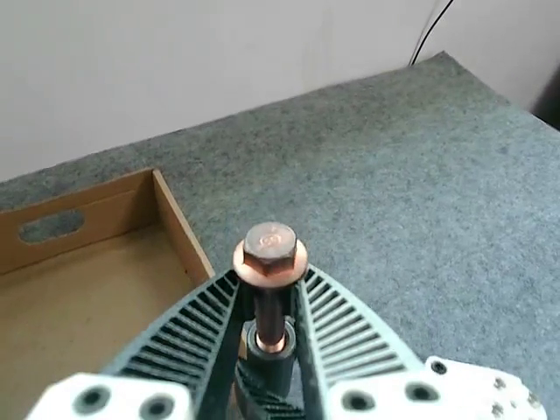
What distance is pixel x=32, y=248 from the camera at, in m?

Roughly 0.306 m.

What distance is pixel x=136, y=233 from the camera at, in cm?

Roughly 34.5 cm.

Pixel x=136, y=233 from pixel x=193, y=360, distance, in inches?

Roughly 11.0 in.

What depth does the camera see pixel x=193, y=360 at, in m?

Roughly 0.086 m.

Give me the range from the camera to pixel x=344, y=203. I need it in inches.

Roughly 16.3 in.

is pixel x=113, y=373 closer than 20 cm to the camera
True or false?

True.

